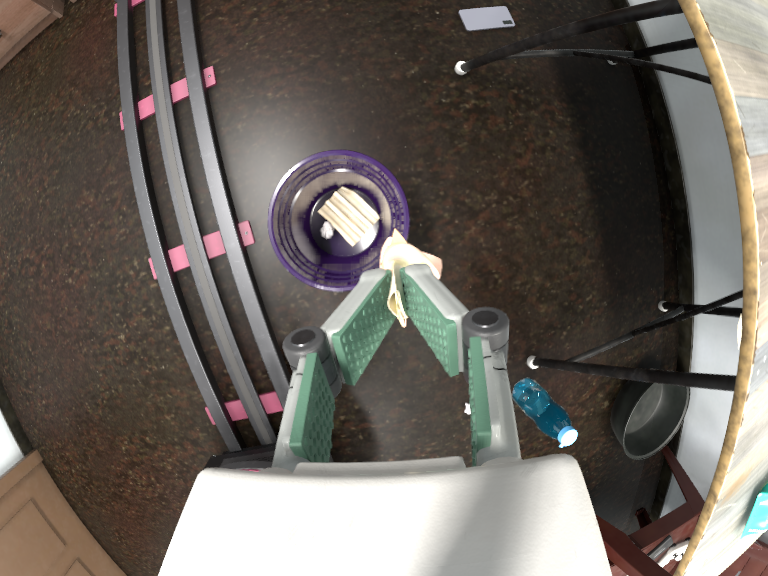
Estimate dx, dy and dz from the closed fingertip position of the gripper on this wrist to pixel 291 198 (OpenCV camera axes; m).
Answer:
(-0.182, -0.175, 0.489)

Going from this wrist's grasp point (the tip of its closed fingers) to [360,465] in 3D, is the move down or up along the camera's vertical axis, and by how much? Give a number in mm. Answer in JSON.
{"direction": "down", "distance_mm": 30}

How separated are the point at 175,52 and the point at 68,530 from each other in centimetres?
193.4

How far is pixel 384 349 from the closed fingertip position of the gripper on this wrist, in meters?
0.767

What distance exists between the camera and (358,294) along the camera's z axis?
142 mm

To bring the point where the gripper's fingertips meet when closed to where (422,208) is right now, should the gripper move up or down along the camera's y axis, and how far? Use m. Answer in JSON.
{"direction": "up", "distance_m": 0.199}

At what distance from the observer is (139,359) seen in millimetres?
872

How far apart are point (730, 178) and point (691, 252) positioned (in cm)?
29.9

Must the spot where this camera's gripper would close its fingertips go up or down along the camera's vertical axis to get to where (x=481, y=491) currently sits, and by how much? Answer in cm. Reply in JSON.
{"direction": "down", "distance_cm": 2.8}

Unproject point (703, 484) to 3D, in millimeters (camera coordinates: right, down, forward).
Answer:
(1233, 758, 829)

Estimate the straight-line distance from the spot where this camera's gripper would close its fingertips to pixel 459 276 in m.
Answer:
0.755

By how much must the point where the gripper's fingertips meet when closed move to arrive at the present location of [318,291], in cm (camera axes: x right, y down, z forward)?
(-16.9, 0.4, 71.5)

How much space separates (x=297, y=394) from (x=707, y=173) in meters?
1.210

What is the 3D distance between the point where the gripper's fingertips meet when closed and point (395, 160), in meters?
0.743

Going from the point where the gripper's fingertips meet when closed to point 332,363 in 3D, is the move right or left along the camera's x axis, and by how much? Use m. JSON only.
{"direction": "left", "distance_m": 0.025}

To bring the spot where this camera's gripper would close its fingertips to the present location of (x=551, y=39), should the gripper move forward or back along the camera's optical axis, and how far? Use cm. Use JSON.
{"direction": "forward", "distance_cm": 32.0}

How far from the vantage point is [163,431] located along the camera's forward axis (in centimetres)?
91.6

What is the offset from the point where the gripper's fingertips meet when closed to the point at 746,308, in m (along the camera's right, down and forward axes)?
(0.278, 0.011, 0.018)

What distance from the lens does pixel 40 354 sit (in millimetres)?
844

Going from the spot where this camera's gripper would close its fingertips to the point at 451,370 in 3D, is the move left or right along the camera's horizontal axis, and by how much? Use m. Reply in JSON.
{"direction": "right", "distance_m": 0.018}
